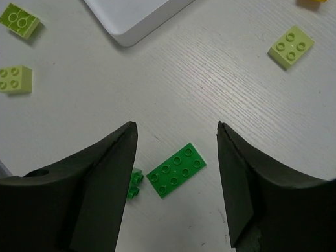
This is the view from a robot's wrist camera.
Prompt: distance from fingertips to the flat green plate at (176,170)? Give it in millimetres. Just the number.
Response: 150

